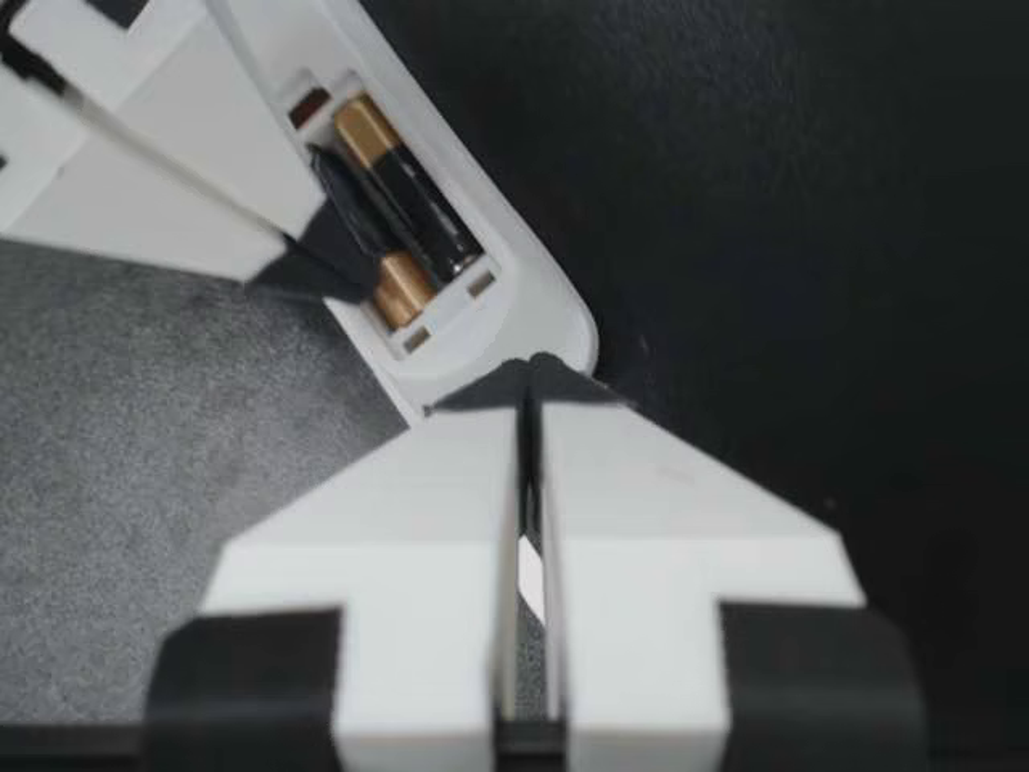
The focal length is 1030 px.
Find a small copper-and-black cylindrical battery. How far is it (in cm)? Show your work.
Pixel: (370, 137)
Edge pixels: (347, 101), (463, 268)
Size in pixels = √((463 − 347)² + (268 − 101)²) = 203 px
Real size ≈ 4.9 cm
Distance = focal length × real size / size in pixels = 1030 × 4.9 / 203 = 24.9 cm
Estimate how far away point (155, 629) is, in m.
0.279
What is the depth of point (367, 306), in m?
0.236
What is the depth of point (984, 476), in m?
0.217
